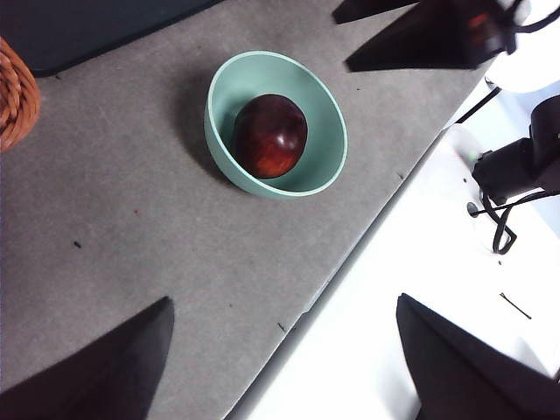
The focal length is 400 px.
The range offset of the spot at pixel 350,138 beyond the spot at pixel 174,206 is 112mm.
The camera sees the spot at pixel 328,45 at a depth of 437mm.
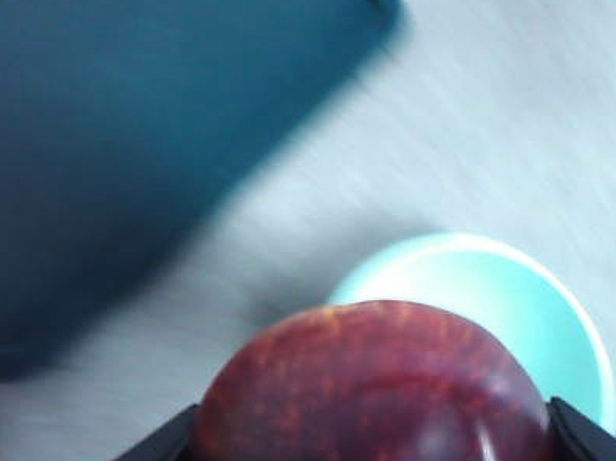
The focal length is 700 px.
The camera sees the bowl at 489,300 at a depth of 310mm.
